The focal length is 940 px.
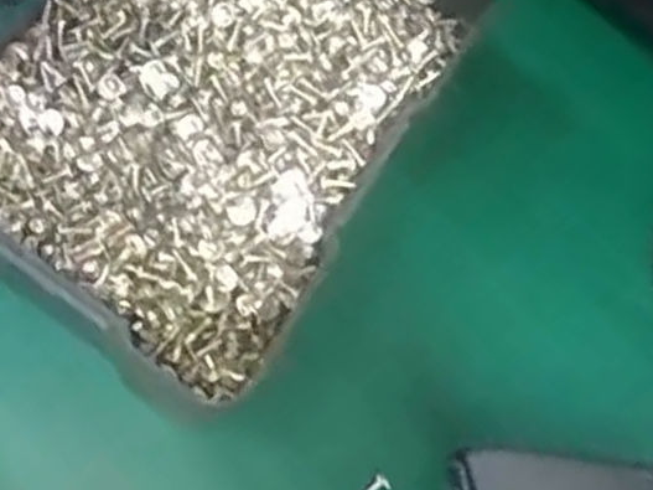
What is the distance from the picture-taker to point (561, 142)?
0.339 meters

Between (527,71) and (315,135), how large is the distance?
0.363 feet

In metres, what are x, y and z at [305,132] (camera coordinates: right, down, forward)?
(-0.006, -0.032, 0.264)

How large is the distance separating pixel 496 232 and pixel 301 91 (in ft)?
0.312

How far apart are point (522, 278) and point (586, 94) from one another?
7.1cm

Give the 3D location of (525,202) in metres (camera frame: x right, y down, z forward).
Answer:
(0.067, -0.016, 0.334)

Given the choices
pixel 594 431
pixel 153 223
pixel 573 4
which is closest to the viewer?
pixel 153 223

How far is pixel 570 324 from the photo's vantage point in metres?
0.323

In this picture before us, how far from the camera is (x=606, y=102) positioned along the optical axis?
0.345 metres

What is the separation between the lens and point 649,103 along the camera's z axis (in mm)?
347

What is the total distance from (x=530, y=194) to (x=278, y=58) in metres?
0.109

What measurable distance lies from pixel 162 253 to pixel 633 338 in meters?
0.159

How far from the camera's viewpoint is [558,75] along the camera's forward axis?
0.341m

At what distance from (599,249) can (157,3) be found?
16.9cm

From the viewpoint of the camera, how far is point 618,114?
34.5cm

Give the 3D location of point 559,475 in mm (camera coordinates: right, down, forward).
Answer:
(49, 48, 221)

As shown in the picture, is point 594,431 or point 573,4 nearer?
point 594,431

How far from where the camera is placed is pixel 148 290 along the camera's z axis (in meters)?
0.250

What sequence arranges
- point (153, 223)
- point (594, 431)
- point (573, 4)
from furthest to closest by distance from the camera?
point (573, 4), point (594, 431), point (153, 223)

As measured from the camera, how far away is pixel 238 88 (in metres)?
0.270

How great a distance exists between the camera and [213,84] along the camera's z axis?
270 millimetres
